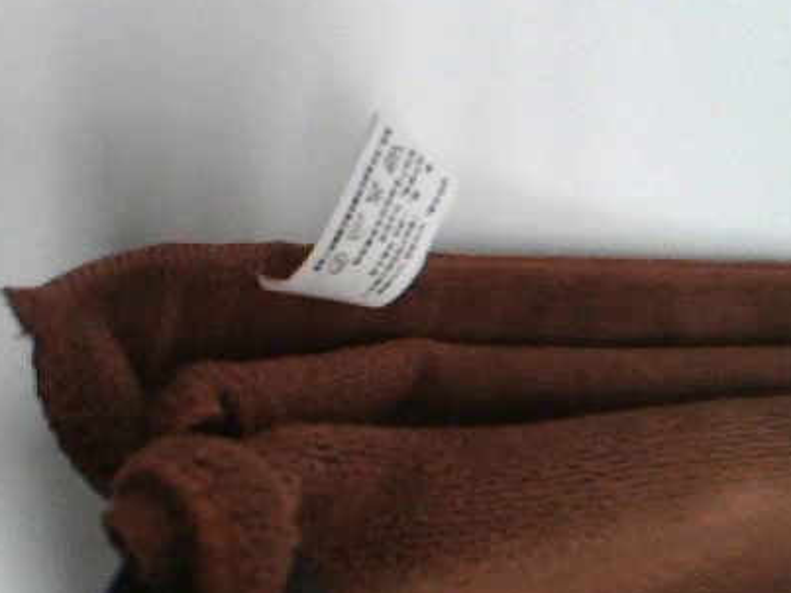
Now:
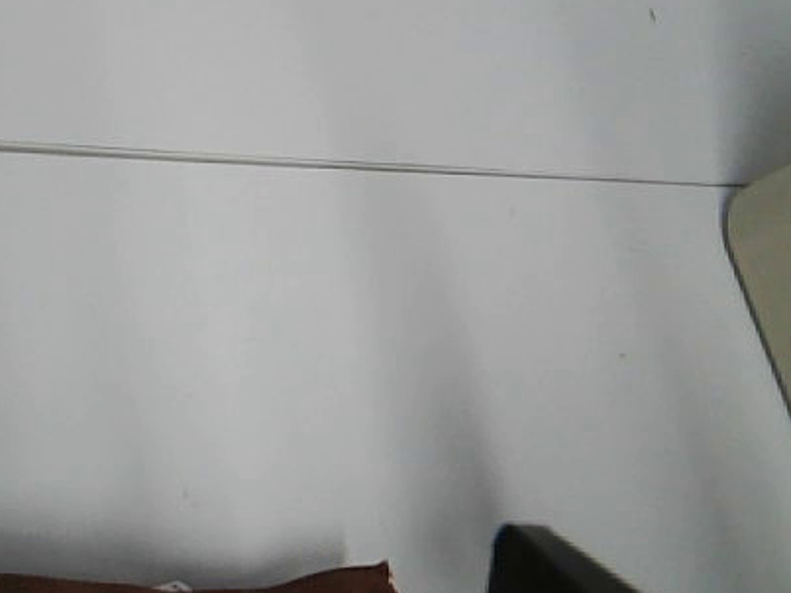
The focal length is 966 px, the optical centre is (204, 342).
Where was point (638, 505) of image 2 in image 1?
out of view
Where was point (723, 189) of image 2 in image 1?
out of view
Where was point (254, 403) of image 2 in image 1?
out of view
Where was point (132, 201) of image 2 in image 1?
out of view
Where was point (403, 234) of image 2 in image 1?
out of view
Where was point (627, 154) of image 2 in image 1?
out of view
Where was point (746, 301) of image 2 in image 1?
out of view
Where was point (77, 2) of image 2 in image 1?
out of view
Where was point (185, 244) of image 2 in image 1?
out of view
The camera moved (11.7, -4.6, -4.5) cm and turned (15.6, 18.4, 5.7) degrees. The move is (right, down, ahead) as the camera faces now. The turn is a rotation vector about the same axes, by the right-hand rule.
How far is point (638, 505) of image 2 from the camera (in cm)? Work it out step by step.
In image 1: out of view, so can't triangulate
Depth by eye ≈ 42.9 cm
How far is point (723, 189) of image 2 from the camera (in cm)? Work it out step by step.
In image 1: out of view, so can't triangulate
Depth by eye ≈ 51.3 cm
